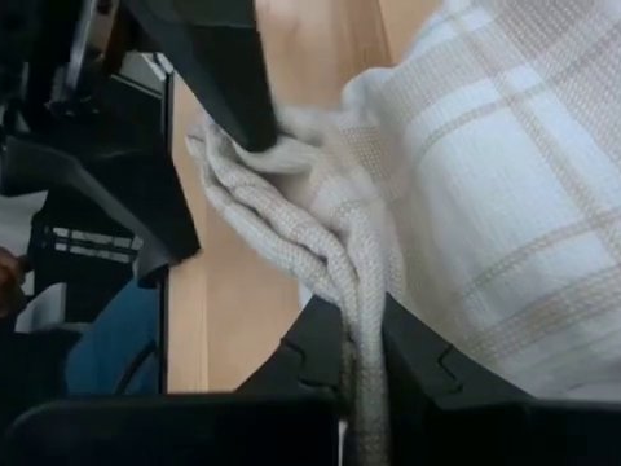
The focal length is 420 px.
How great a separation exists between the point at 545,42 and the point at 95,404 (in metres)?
0.145

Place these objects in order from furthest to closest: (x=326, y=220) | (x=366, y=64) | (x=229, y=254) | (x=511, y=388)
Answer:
(x=229, y=254) → (x=366, y=64) → (x=326, y=220) → (x=511, y=388)

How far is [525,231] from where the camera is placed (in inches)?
4.42

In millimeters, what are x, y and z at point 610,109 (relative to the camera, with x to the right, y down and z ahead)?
(79, -33, 108)

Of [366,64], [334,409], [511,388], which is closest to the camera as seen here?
[334,409]

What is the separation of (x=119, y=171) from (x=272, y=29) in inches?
5.01

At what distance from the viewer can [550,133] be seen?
0.118 m

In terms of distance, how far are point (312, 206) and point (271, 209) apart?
12 mm

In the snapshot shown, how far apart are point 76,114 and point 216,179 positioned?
10.0cm

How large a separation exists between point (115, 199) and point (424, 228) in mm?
122

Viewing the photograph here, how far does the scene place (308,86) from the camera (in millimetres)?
209

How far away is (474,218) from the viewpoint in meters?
0.122

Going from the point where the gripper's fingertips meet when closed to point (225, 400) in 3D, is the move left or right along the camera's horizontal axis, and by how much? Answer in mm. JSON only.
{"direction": "left", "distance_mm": 20}

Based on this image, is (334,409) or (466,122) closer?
(334,409)

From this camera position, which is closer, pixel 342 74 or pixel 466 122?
pixel 466 122

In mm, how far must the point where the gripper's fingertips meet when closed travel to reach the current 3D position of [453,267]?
35

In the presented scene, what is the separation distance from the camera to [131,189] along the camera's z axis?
179 millimetres

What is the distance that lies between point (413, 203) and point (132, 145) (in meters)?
0.130

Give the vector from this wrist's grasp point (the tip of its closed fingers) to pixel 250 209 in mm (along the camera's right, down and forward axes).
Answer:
(-31, -26, 16)

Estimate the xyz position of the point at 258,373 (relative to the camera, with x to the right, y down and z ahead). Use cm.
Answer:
(-0.8, 2.1, 6.4)

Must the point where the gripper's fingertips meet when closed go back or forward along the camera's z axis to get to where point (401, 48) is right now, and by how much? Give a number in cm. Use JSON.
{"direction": "forward", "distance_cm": 6.1}

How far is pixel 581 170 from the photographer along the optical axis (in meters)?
0.110

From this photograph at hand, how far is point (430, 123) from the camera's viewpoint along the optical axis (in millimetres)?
138

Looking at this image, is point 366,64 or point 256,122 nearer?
point 256,122

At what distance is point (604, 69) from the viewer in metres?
0.111

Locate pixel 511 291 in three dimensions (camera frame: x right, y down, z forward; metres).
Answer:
(0.054, 0.016, 0.111)

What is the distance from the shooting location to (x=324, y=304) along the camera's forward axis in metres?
0.095
